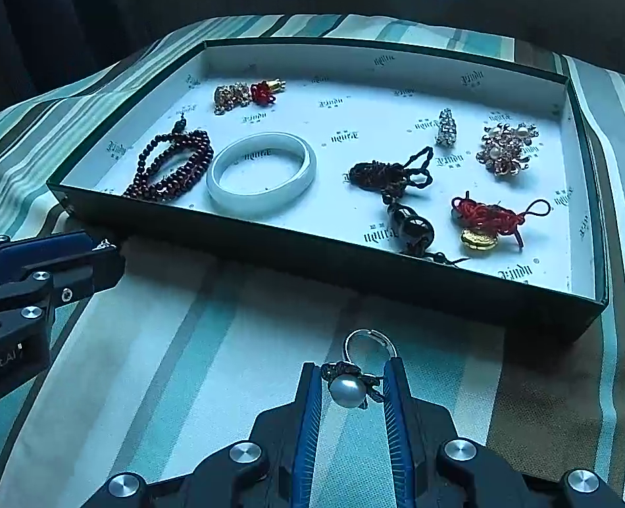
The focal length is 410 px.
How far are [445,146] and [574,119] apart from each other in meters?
0.10

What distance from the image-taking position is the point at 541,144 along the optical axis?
0.24 metres

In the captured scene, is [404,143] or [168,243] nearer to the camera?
[168,243]

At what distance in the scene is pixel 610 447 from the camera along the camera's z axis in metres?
0.12

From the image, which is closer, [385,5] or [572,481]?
[572,481]

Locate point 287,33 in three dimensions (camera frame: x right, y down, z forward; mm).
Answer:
(-37, -282, 460)

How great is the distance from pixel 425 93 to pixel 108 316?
27.5 cm

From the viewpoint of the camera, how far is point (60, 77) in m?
0.72

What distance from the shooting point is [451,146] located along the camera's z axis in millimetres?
249

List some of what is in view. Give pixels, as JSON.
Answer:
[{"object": "pearl ring", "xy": [356, 372]}]

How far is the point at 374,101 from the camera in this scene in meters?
0.29

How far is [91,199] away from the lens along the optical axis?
221 millimetres

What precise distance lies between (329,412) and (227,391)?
0.152 ft

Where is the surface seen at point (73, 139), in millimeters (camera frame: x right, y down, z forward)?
(-240, -115, 339)

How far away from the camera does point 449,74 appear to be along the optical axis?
0.29 metres

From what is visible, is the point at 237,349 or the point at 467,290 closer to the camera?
the point at 467,290

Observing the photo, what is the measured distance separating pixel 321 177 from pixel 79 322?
0.17 m

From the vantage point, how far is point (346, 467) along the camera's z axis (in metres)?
0.14
